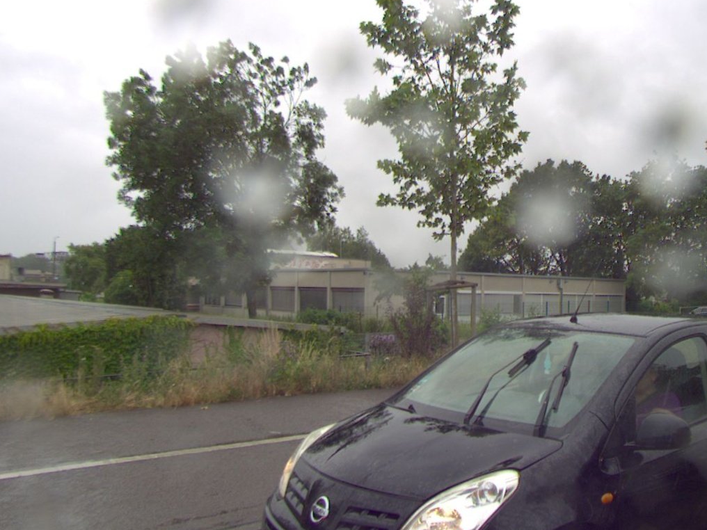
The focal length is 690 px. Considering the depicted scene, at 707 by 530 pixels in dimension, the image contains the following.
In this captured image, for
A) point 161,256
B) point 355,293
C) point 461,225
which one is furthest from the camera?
point 355,293

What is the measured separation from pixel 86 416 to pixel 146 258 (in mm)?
28843

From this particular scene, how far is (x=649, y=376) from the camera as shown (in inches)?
140

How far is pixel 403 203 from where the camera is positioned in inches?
482

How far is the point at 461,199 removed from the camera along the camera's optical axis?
13.5 m

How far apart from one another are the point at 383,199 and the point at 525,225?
6793 centimetres

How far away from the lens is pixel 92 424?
280 inches

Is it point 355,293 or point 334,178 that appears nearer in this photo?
point 334,178

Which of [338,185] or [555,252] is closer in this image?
[338,185]

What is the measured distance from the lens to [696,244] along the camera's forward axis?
70.2 meters

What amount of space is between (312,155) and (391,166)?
25.6m

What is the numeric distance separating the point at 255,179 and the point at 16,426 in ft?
100

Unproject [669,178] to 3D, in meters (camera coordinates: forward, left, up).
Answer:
(66.11, -31.42, 8.39)

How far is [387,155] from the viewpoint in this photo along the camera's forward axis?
13.6m

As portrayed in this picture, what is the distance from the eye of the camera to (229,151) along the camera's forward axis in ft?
114

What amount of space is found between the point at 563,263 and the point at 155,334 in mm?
64347

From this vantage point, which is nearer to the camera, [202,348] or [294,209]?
[202,348]

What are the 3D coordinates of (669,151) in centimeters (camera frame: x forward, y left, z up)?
(6368, -3031, 1055)

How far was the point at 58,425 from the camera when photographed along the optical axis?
7038 mm

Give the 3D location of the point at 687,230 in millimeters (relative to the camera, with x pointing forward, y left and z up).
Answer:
(65184, -32960, 3348)

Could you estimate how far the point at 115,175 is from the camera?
1463 inches

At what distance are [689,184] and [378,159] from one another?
57.9 meters

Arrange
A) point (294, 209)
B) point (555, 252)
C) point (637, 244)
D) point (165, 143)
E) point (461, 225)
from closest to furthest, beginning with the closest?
point (461, 225) → point (165, 143) → point (294, 209) → point (637, 244) → point (555, 252)
